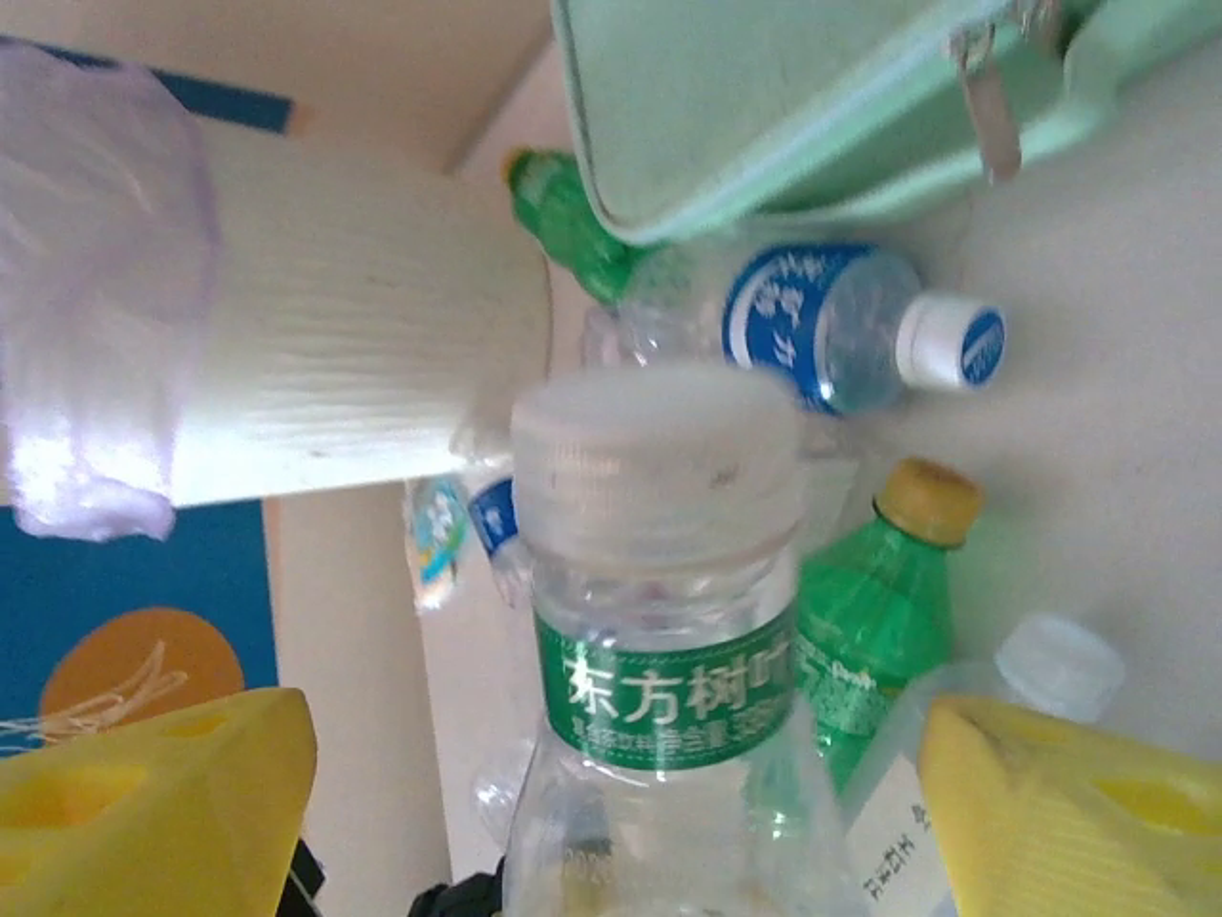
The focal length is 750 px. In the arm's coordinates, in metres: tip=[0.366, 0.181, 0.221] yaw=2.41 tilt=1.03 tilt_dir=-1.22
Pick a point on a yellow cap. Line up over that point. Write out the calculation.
Yellow cap: pixel (927, 497)
Where the gripper would land: right of the picture
Offset right in the picture: about -0.066 m
Offset up in the picture: about 0.013 m
Picture right, in the arm's axes = (cos(yaw), sin(yaw)) = (cos(2.41), sin(2.41)) = (-0.744, 0.668)
Picture up, in the arm's axes = (-sin(yaw), cos(yaw)) = (-0.668, -0.744)
Move = offset right * picture right + offset up * picture up = -0.066 * (-0.744, 0.668) + 0.013 * (-0.668, -0.744) = (0.040, -0.054) m
Target = tip + move = (0.366, 0.181) + (0.040, -0.054) = (0.406, 0.127) m
Distance to move = sqrt(0.040^2 + (-0.054)^2) = 0.067 m
Already lined up (within 0.02 m)? 0.067 >= 0.02, so no
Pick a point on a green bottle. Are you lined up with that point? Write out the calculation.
Green bottle: pixel (875, 629)
Where the gripper would land: right of the picture
Offset right in the picture: about -0.079 m
Offset up in the picture: about -0.032 m
Picture right, in the arm's axes = (cos(yaw), sin(yaw)) = (cos(2.41), sin(2.41)) = (-0.744, 0.668)
Picture up, in the arm's axes = (-sin(yaw), cos(yaw)) = (-0.668, -0.744)
Move = offset right * picture right + offset up * picture up = -0.079 * (-0.744, 0.668) + (-0.032) * (-0.668, -0.744) = (0.080, -0.029) m
Target = tip + move = (0.366, 0.181) + (0.080, -0.029) = (0.446, 0.152) m
Distance to move = sqrt(0.080^2 + (-0.029)^2) = 0.085 m
Lined up (within 0.02 m)? 0.085 >= 0.02, so no
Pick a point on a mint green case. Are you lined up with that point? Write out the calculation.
Mint green case: pixel (663, 75)
Where the gripper would land: right of the picture
Offset right in the picture: about -0.143 m
Offset up in the picture: about 0.162 m
Picture right, in the arm's axes = (cos(yaw), sin(yaw)) = (cos(2.41), sin(2.41)) = (-0.744, 0.668)
Picture up, in the arm's axes = (-sin(yaw), cos(yaw)) = (-0.668, -0.744)
Move = offset right * picture right + offset up * picture up = -0.143 * (-0.744, 0.668) + 0.162 * (-0.668, -0.744) = (-0.002, -0.216) m
Target = tip + move = (0.366, 0.181) + (-0.002, -0.216) = (0.364, -0.035) m
Distance to move = sqrt((-0.002)^2 + (-0.216)^2) = 0.216 m
Lined up (within 0.02 m)? 0.216 >= 0.02, so no
